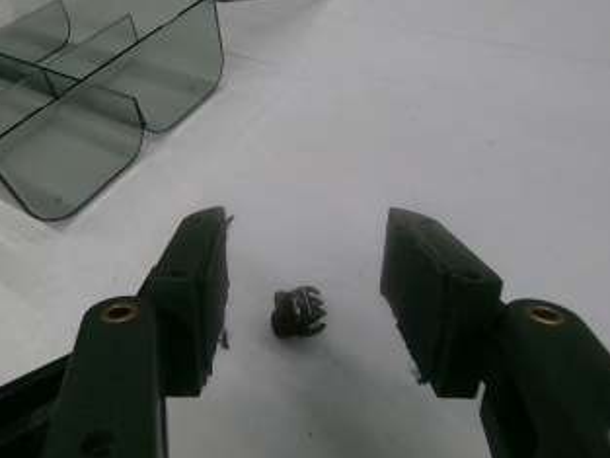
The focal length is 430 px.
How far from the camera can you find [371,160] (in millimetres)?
180

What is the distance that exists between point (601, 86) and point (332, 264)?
16.3cm

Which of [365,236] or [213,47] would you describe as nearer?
[365,236]

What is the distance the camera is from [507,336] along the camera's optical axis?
0.067 meters

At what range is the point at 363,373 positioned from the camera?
0.405 ft

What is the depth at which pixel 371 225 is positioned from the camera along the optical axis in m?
0.158

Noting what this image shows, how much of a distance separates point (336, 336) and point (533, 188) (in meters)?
0.099

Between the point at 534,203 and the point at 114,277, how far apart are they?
0.511 feet

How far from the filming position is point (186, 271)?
7.2 cm

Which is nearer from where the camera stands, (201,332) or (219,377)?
(201,332)

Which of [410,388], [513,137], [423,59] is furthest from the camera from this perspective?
[423,59]

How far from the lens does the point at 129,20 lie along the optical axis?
0.723ft

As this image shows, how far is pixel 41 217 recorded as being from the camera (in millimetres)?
149

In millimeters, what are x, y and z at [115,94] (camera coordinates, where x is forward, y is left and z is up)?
(159, 73, 52)

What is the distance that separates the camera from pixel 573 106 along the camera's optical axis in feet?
0.655

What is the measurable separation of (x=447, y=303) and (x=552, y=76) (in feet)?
0.629

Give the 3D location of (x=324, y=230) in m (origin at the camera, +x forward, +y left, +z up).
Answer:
(0.157, -0.007, -0.001)

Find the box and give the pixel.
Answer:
(55, 84)
